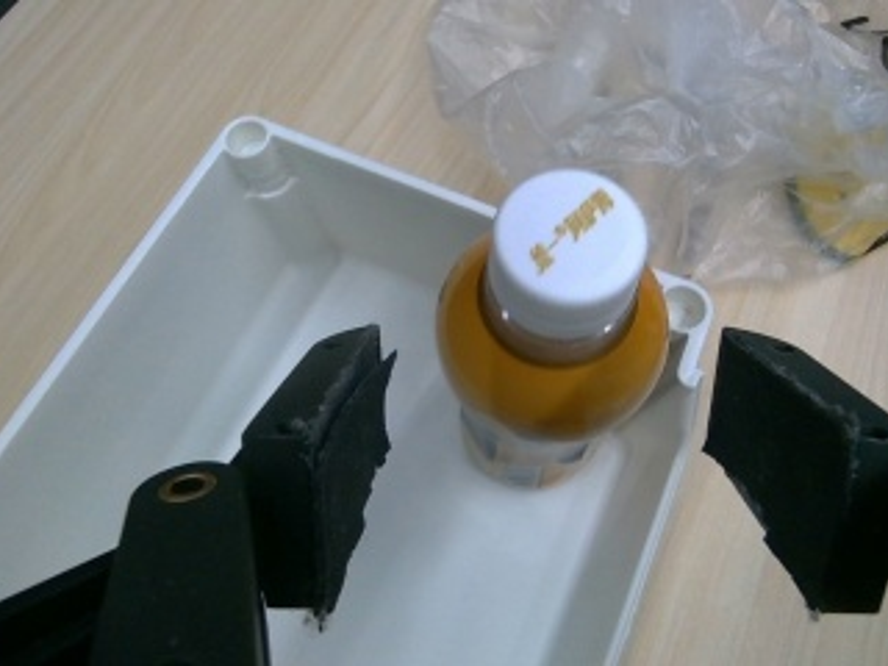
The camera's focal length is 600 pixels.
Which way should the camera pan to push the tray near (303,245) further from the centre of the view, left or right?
right

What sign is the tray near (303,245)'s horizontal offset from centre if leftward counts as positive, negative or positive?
positive

